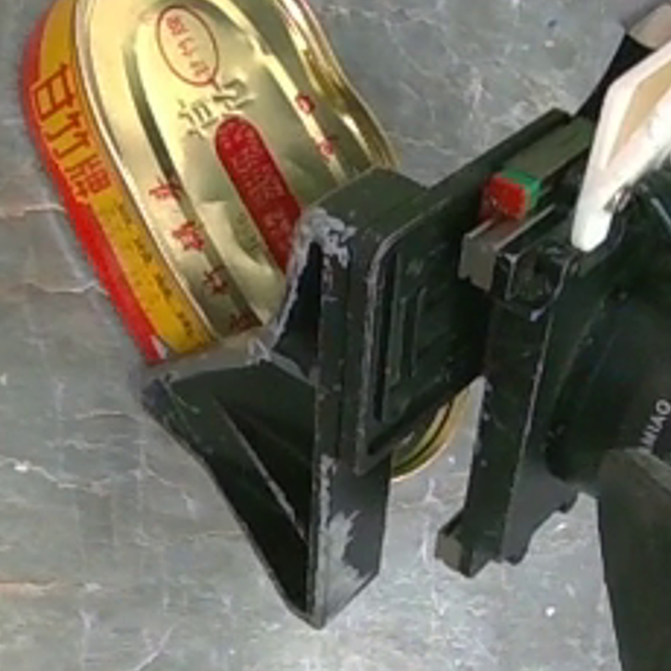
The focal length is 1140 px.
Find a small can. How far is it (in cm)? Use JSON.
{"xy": [194, 109], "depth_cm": 26.9}
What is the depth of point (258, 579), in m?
0.31
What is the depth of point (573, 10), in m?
0.40
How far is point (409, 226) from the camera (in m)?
0.18
